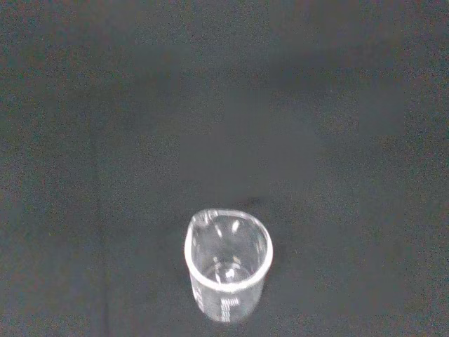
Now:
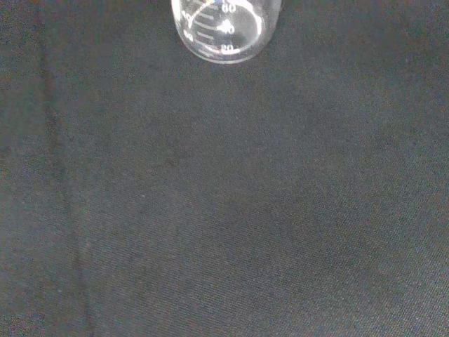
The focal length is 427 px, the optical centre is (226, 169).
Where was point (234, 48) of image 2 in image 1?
[230, 315]
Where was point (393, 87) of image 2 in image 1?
out of view
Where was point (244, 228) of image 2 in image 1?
out of view
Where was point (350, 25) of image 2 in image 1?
[314, 292]
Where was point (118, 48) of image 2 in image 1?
[157, 303]
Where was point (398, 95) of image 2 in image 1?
out of view
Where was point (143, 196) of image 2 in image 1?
out of view
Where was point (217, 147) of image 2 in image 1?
out of view
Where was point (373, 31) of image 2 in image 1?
[330, 298]
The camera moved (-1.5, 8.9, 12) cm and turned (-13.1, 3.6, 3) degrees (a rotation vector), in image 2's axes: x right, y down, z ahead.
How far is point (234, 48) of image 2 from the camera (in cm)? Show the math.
Match in image 1: (230, 315)
Lens distortion: small
Corrected for the turn = (230, 315) rotated by (13.1, -3.6, -3) degrees = (208, 213)
Shift in y = 213 − 48 = 165 px
Pixels from centre = 213 − 169 = 44 px
Depth = (focal length × move down − pixels from centre × move ahead) / shift = (427 × 8.9 − 44 × 12) / 165 = (3800.3 − 528) / 165 = 3272.3 / 165 = 19.8 cm
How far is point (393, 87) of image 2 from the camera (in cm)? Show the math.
Match in image 1: out of view, so can't triangulate
Depth ≈ 21.1 cm
